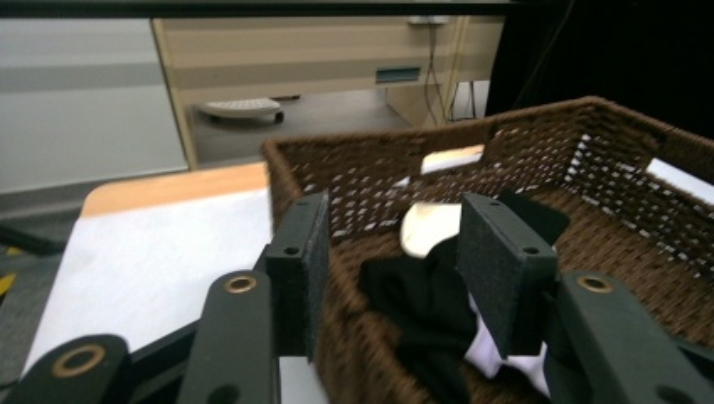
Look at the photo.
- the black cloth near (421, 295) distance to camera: 27.6 cm
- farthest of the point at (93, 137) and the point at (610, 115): The point at (93, 137)
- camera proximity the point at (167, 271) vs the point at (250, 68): The point at (167, 271)
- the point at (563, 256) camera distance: 36.3 cm
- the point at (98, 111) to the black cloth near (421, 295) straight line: 135.9 cm
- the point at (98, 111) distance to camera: 121.2 cm
